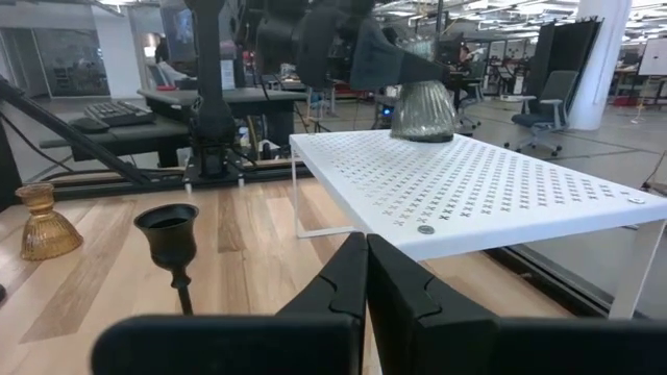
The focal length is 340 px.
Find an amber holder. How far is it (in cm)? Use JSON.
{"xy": [45, 221], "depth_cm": 45.5}
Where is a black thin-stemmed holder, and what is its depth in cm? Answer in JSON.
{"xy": [172, 250], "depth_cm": 18.2}
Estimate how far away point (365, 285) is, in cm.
7.2
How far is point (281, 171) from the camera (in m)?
0.762
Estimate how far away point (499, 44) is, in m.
4.097
